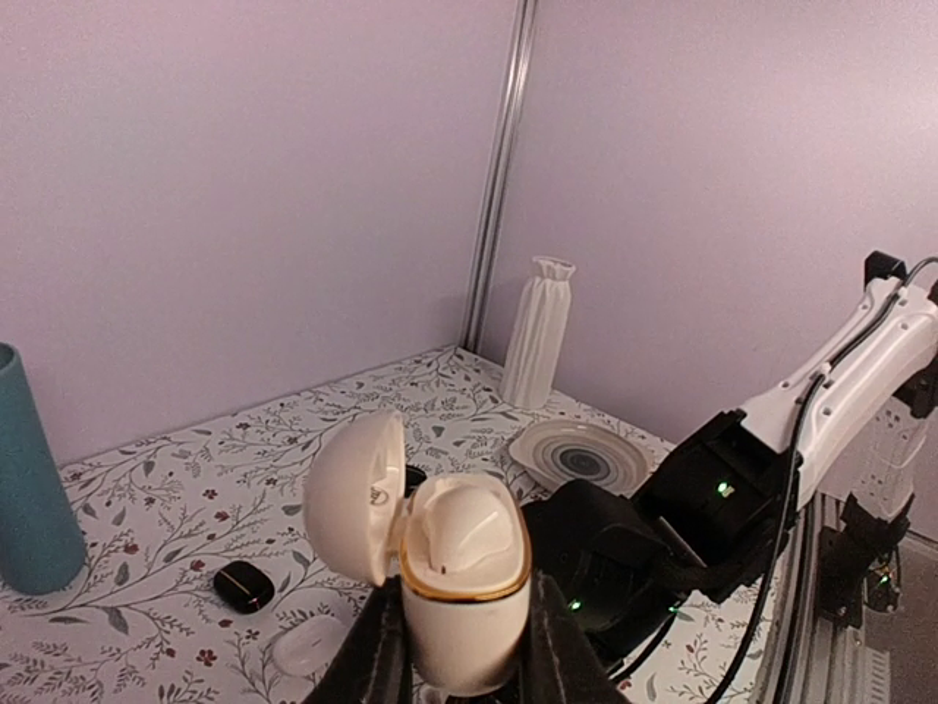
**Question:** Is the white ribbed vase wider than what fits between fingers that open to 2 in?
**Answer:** Yes.

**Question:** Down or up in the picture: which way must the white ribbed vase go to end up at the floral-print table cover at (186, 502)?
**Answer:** Down.

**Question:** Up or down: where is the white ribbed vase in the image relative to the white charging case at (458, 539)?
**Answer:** Up.

